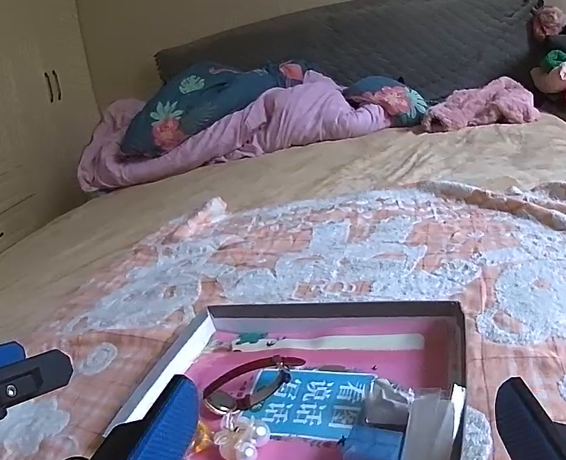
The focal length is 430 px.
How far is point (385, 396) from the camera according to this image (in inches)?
12.41

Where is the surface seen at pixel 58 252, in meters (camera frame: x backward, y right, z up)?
(-1.121, -0.656, -0.050)

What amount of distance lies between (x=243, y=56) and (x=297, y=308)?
6.656ft

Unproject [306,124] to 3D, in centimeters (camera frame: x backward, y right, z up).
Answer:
(-157.6, 8.1, 39.8)

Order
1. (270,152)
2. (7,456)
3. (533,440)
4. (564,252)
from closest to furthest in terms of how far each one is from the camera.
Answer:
(533,440) → (7,456) → (564,252) → (270,152)

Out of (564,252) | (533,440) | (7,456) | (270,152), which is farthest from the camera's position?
(270,152)

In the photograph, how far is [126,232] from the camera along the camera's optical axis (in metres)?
1.101

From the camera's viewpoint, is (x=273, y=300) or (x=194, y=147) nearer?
(x=273, y=300)

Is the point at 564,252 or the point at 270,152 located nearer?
the point at 564,252

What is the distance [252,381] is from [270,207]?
58.9cm

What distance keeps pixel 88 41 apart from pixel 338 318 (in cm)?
309.8

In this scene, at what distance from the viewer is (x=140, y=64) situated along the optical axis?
2.633 meters

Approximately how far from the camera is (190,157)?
167.1 centimetres

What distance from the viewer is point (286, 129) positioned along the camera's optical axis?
159.5 cm

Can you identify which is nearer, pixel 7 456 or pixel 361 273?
pixel 7 456

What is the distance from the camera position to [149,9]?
2.473 metres

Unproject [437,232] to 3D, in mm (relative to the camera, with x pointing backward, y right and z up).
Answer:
(-652, 246, -2)

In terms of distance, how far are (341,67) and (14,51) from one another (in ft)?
6.698

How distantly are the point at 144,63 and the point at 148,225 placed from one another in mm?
1965

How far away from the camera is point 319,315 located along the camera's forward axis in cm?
46.7

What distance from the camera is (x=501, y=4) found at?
5.437 feet

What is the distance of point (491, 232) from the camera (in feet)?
2.001

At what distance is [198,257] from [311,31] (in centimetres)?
169.8
